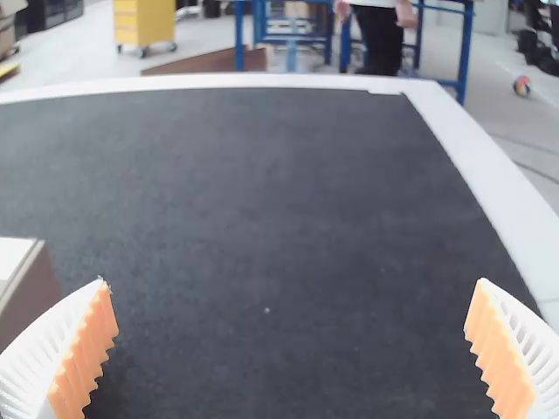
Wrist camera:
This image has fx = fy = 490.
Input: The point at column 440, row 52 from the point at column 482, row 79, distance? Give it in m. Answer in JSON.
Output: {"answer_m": 0.73}
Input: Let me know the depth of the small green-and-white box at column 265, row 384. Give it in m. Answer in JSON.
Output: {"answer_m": null}
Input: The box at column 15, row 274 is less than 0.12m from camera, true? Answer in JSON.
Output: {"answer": false}
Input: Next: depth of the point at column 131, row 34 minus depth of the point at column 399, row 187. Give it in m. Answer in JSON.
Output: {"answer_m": 3.87}
